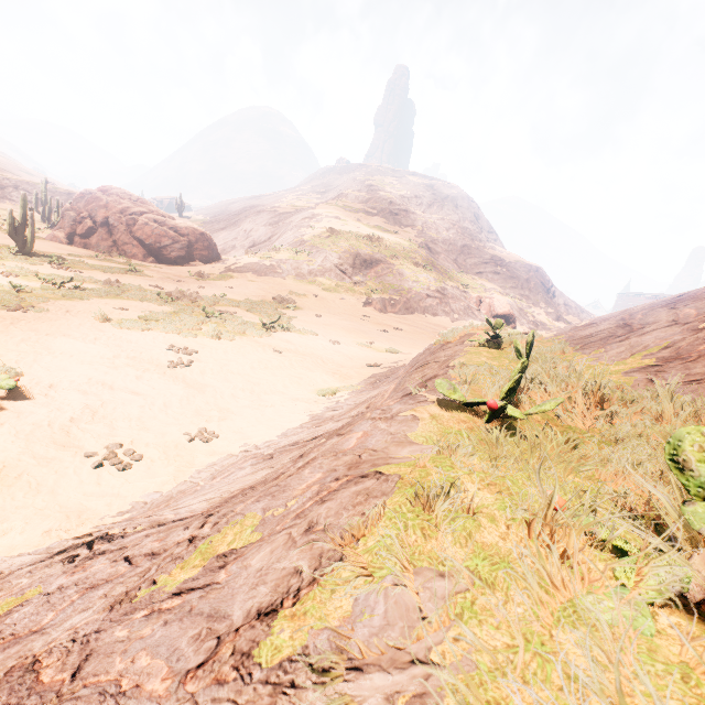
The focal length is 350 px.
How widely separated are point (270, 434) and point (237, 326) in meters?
8.67

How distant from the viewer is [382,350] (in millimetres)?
15375

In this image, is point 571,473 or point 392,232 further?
point 392,232

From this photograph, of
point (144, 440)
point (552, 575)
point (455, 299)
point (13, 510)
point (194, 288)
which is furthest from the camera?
point (455, 299)

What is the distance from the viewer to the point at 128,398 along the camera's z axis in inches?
259

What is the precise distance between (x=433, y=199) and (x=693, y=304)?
217ft

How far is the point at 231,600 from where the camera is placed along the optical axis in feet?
3.42

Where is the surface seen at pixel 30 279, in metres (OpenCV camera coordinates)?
(-12.33, -2.80, 13.48)

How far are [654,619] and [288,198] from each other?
233ft

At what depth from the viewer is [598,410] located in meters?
2.47

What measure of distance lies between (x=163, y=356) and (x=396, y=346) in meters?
10.6

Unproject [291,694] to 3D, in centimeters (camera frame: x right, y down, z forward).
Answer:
(-12, 68, 70)

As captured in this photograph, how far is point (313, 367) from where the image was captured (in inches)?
428

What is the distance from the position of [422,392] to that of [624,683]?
6.66ft

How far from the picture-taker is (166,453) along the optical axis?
16.8 ft

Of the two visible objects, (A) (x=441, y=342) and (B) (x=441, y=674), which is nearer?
(B) (x=441, y=674)

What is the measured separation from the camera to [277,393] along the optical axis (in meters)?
8.17

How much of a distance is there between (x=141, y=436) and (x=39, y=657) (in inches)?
190

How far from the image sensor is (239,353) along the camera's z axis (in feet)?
34.9

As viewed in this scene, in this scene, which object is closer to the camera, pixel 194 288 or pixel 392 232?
pixel 194 288

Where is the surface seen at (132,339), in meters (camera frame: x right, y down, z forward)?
(-6.03, -0.35, 9.67)

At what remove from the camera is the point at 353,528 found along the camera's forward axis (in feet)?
3.43

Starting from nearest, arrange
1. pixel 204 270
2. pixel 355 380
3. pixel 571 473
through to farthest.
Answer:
pixel 571 473 → pixel 355 380 → pixel 204 270
